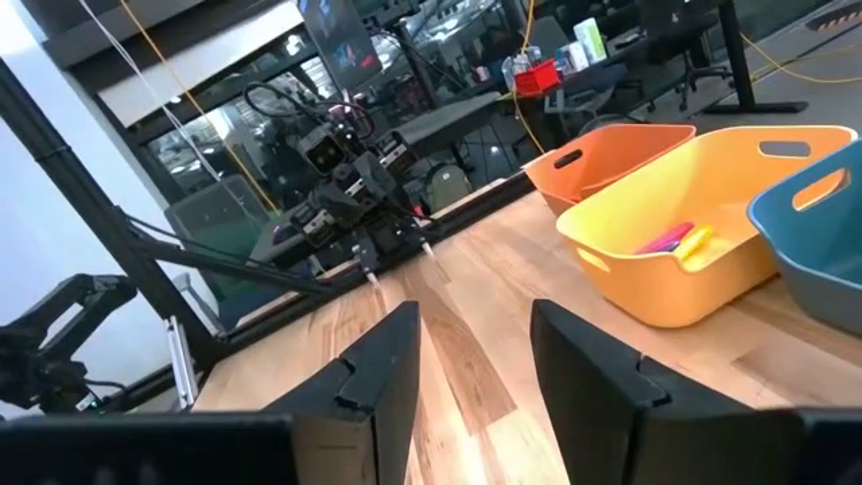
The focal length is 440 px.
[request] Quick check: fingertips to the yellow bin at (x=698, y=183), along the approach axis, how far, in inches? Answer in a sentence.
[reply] Along where the gripper points, the separation between its tips and the yellow bin at (x=698, y=183) is 13.3 in.
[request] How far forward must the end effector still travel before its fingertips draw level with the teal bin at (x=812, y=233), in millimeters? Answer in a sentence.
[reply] The forward offset of the teal bin at (x=812, y=233) from the gripper's fingertips along the approach axis is 192 mm.
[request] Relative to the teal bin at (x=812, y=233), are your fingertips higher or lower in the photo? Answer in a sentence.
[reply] The fingertips are lower in the photo.
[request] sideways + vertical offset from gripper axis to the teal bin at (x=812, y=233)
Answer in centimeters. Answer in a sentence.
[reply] Move the gripper 25.3 cm to the right and 4.6 cm down.
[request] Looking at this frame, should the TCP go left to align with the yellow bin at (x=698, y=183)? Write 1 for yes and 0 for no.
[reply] 0
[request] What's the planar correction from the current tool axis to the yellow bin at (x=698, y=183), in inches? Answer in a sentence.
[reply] It's 10.0 in to the right and 1.7 in down in the gripper's frame.
